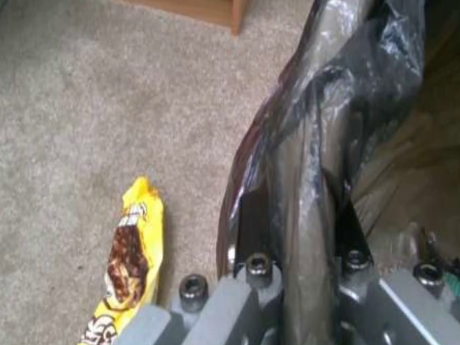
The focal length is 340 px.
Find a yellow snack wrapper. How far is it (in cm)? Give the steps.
Location: (122, 280)
Opposite edges: (104, 277), (156, 294)
Size in the image = √((156 - 104)² + (294 - 277)²) = 55 px
Physical size ≈ 5.7 cm
Distance = focal length · physical size / size in the image = 340 · 5.7 / 55 = 35.2 cm
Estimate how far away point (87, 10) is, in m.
0.626
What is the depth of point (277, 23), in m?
0.673
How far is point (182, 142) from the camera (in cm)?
50.5
